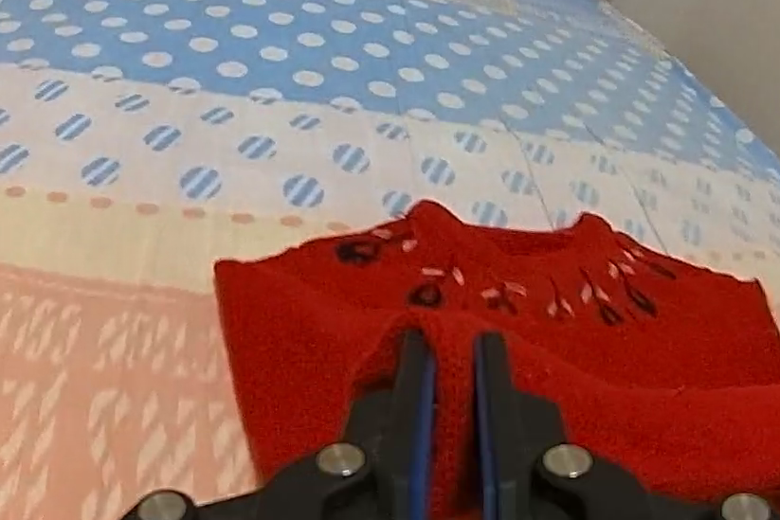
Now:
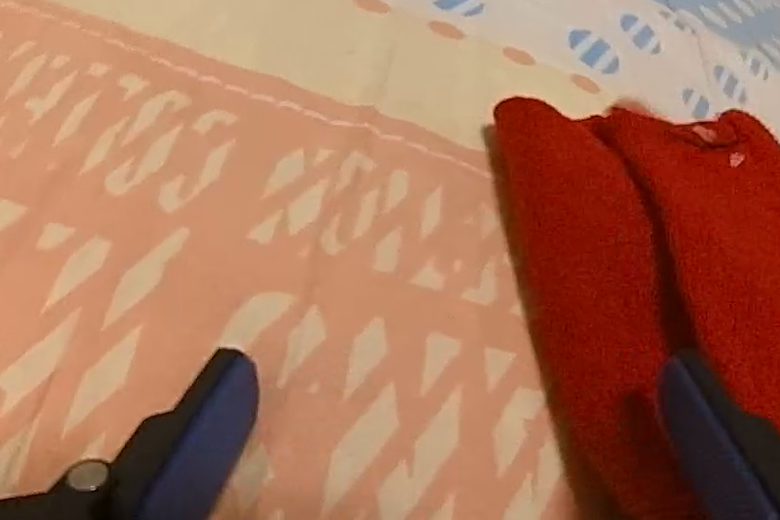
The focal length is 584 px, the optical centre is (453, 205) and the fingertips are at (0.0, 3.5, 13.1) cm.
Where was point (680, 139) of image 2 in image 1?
[358, 246]
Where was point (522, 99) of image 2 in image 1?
[225, 261]
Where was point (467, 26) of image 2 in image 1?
[208, 205]
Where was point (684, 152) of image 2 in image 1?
[362, 257]
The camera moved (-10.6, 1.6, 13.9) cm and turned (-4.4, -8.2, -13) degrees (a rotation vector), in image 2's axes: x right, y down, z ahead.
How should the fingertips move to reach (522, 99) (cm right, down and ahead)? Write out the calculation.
In image 1: (225, 261)
Lens distortion: too large to triangulate
Depth by eye ~ 18.7 cm
Right of the camera = (x - centre x) * depth / focal length = (522 - 453) * 18.7 / 584 = 2.2 cm
Down from the camera = (y - centre y) * depth / focal length = (99 - 205) * 18.7 / 584 = -3.4 cm
Offset = (right, down, depth) - fingertips = (2.2, -3.4, 18.7) - (0.0, 3.5, 13.1) = (2.2, -6.9, 5.6) cm
Between the fingers? no
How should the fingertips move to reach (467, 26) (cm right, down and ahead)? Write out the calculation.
In image 1: (208, 205)
Lens distortion: too large to triangulate
Depth by eye ~ 23.5 cm
Right of the camera ~ 0.6 cm
Down from the camera ~ -7.5 cm
Offset = (right, down, depth) - fingertips = (0.6, -7.5, 23.5) - (0.0, 3.5, 13.1) = (0.6, -11.0, 10.4) cm
Between the fingers? no
